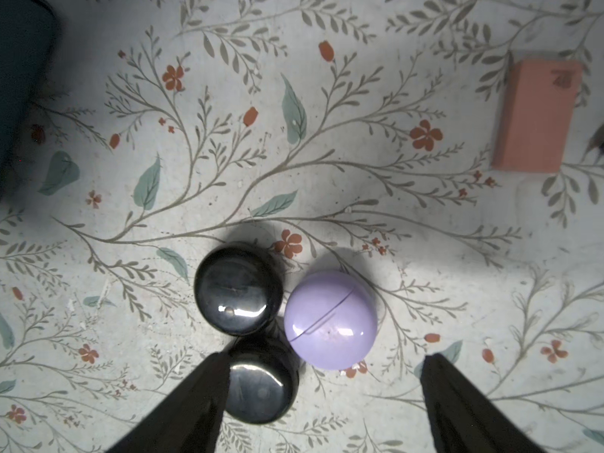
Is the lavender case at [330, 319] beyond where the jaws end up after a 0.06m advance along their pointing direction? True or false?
False
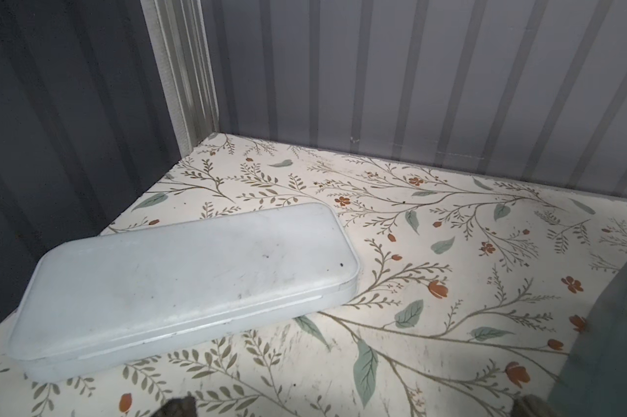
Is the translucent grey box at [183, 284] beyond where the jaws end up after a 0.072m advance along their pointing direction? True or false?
True
